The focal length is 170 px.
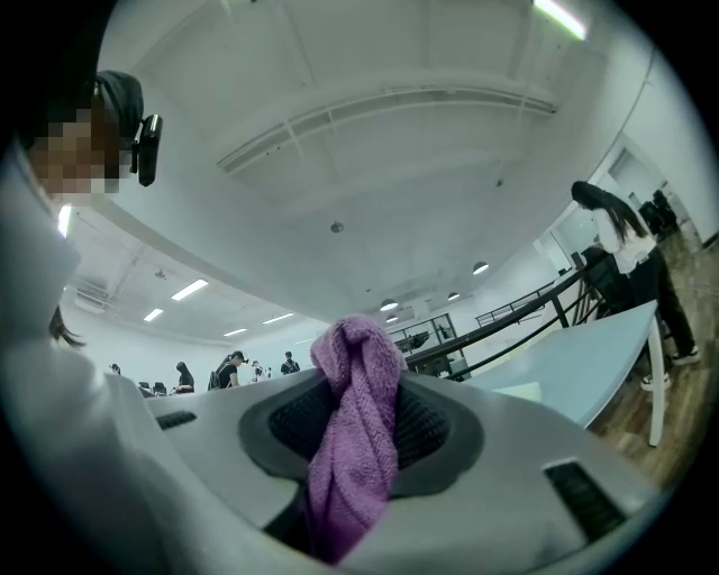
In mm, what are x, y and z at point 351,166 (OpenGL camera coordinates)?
(-157, 1771, -2295)

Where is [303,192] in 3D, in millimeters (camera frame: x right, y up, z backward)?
(-923, 1448, -2465)

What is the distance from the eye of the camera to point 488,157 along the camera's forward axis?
7.997 feet

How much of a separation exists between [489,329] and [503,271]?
597.1 centimetres

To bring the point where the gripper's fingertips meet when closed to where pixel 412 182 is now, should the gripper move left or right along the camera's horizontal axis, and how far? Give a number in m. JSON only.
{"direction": "right", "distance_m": 0.960}

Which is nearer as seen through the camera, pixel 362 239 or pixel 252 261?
pixel 252 261

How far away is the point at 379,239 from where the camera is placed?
4068 millimetres

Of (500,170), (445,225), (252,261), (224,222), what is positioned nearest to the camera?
(224,222)

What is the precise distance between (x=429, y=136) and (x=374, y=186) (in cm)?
123.5

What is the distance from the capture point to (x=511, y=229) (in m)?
3.926

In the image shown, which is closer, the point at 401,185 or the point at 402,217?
the point at 401,185

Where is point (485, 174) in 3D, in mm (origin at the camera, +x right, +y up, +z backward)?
(2701, 2343, -2810)

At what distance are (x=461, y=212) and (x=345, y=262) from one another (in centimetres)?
330.8

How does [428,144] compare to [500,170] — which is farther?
[500,170]

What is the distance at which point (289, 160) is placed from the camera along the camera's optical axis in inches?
75.53

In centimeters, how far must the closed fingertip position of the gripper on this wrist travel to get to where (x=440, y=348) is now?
117.4

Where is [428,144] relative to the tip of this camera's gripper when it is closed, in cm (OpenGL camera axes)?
(108.1, 226.5, -205.1)

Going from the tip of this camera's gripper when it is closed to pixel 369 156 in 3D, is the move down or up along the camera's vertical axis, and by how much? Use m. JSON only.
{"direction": "up", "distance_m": 1.953}

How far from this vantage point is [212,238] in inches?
56.58

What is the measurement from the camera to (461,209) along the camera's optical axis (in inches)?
145.37

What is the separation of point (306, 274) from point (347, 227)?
1.326m

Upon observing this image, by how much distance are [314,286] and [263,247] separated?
159.2 centimetres

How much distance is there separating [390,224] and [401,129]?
6.475 feet

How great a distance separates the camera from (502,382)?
1.999 feet

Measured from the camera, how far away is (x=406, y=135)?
1980 millimetres

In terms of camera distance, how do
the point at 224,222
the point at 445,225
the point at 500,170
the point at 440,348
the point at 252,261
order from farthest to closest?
the point at 445,225 → the point at 500,170 → the point at 252,261 → the point at 224,222 → the point at 440,348

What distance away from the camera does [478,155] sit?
2.389m
